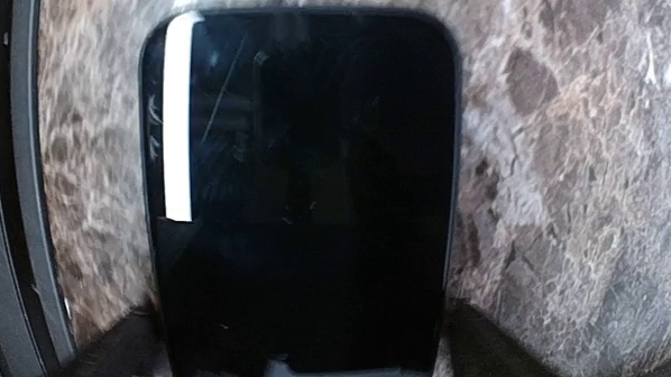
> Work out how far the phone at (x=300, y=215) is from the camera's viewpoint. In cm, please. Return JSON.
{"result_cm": 8.8}
